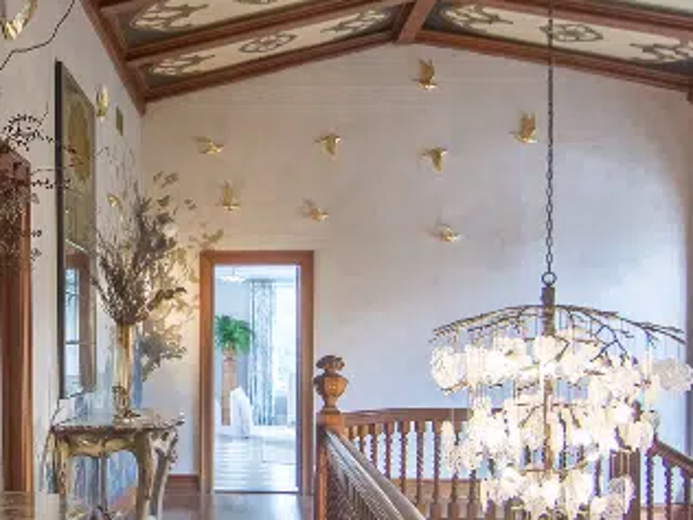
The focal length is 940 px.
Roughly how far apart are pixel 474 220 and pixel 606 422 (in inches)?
183

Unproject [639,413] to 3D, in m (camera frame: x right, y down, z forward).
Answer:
(1.68, 0.91, 5.78)

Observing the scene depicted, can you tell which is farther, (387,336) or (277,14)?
(387,336)

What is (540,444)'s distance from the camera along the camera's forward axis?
5.65 m

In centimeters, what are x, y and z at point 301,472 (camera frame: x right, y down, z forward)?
(-45, 212, 932)

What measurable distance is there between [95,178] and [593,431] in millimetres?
3850

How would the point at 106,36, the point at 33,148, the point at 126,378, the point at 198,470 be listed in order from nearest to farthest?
the point at 33,148, the point at 126,378, the point at 106,36, the point at 198,470

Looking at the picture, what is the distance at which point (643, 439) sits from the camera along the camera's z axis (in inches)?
217

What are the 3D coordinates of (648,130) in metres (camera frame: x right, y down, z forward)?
(2.96, -1.27, 10.05)

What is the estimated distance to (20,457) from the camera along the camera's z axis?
15.2 feet

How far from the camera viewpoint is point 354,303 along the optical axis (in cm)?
970

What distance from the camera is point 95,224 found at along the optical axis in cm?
686

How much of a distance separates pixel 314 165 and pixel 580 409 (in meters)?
4.84

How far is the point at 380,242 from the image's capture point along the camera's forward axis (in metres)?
9.77

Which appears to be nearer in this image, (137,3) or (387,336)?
(137,3)

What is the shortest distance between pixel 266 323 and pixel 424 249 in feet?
23.3

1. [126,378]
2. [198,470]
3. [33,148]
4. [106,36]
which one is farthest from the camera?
[198,470]

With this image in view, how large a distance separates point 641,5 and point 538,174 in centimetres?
209

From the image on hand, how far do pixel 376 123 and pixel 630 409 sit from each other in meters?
5.03

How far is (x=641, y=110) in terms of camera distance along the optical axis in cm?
1007

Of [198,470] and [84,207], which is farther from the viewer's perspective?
[198,470]

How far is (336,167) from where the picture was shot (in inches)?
385

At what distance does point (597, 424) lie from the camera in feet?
17.8
